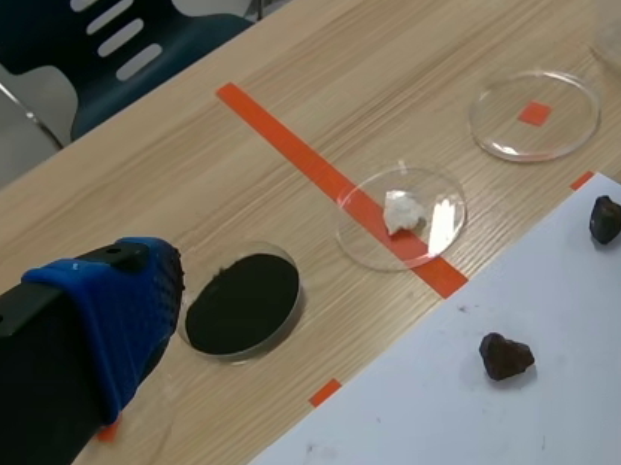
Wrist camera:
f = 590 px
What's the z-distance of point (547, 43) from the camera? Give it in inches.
Around 19 inches.

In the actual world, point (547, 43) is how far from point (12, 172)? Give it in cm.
Around 131 centimetres.

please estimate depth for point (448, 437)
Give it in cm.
Around 30 centimetres.

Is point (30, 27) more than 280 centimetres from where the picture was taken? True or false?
False.

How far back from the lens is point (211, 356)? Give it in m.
Around 0.39 metres.

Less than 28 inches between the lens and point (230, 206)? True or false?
True.

